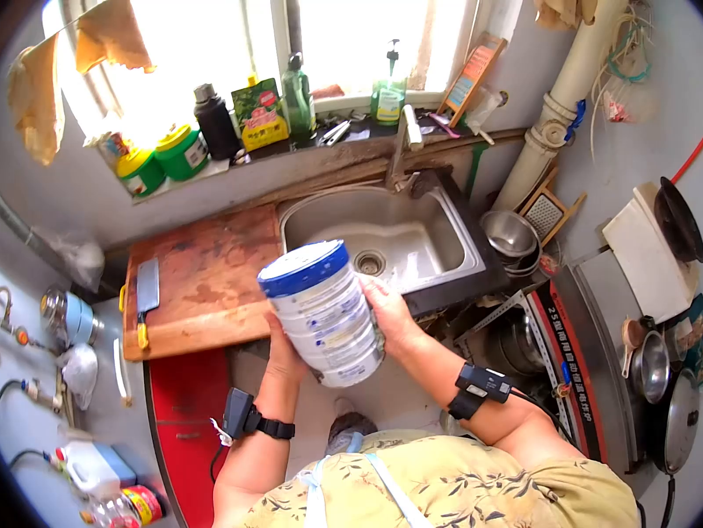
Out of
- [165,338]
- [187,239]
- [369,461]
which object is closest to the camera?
[369,461]

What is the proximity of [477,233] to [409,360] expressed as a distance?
585mm

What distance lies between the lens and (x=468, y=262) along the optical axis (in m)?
0.751

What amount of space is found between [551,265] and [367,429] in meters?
1.038

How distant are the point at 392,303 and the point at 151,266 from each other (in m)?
0.715

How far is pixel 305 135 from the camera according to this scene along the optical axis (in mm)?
702

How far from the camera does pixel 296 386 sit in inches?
14.91

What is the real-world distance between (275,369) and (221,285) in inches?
15.42

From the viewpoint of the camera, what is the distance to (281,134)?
0.684 meters

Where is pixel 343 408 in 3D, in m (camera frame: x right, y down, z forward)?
(-0.051, 0.722, 1.220)

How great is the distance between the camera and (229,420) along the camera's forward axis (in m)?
0.285

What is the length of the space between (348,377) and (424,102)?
0.853 m

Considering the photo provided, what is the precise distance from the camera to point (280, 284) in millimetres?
315

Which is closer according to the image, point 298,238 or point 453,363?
point 453,363

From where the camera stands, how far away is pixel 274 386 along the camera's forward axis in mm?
349

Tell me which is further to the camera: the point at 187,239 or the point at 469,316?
the point at 469,316

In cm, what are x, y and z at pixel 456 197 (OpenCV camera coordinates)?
(37.9, -24.3, 90.8)

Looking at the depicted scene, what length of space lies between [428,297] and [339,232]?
15.41 inches

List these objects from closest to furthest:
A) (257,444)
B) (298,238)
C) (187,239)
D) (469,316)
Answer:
(257,444), (187,239), (298,238), (469,316)

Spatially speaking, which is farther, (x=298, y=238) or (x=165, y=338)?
(x=298, y=238)

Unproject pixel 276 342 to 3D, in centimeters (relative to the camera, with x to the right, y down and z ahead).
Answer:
(-10.9, 11.3, 36.9)

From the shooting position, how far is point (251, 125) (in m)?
0.625

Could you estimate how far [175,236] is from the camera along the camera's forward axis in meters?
0.737
